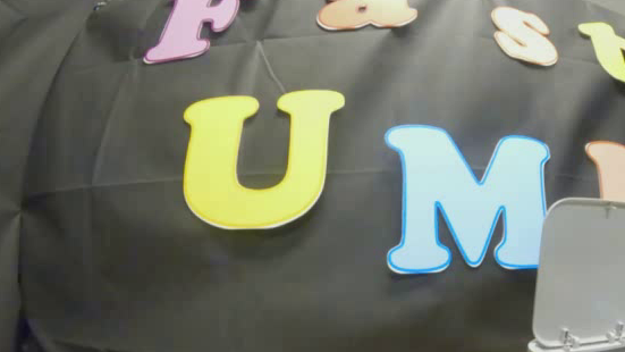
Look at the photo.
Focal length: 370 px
Operator: I want to know how far the spot at pixel (104, 312) is from the camera.
Robot: 63.6 cm
Operator: How big is the depth gap between the spot at pixel (336, 28) and the spot at pixel (582, 285)?
Robot: 46.2 cm
Operator: In terms of depth, which comes first from the camera: the spot at pixel (233, 17) or the spot at pixel (566, 135)?
Robot: the spot at pixel (566, 135)
Operator: Measure how far the spot at pixel (104, 312) and the spot at pixel (582, 285) are from each other.
Robot: 84.6 cm
Operator: Distance of the spot at pixel (566, 135) relative to the spot at pixel (423, 270)?
Robot: 46.9 cm
Operator: In three-dimensional space, how far apart are the spot at pixel (233, 17) and the spot at pixel (336, 28)?
Robot: 26.3 cm
Operator: What's the camera's distance to the spot at pixel (423, 270)?
Robot: 59.7 cm
Operator: Need depth of the spot at pixel (99, 337) from the camera.
Robot: 62.3 cm
